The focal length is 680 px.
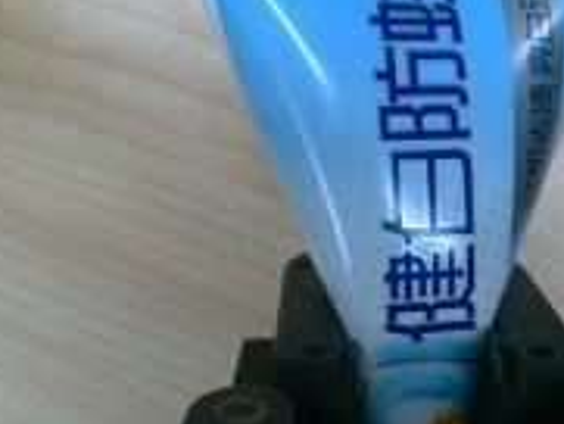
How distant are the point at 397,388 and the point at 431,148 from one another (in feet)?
0.10

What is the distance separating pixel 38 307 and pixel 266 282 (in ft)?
0.19

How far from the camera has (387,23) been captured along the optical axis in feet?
0.24

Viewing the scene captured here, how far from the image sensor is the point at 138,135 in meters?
0.17

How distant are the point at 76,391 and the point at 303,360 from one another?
122 mm

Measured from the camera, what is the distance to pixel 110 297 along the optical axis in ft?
0.58

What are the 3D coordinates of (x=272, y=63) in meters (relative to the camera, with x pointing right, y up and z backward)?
(-0.001, 0.016, -0.076)

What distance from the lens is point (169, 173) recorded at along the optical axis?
0.17 m

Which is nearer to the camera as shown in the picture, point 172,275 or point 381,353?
point 381,353

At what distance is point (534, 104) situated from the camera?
74 millimetres

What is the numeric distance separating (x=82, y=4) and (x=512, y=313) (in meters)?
0.14

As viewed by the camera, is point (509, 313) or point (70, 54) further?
point (70, 54)

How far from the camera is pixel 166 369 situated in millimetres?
176

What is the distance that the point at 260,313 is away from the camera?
0.17 meters

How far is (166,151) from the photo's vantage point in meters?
0.17

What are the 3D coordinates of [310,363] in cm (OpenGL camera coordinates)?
(0.3, -1.7, -7.4)

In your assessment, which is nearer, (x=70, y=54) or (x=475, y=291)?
(x=475, y=291)
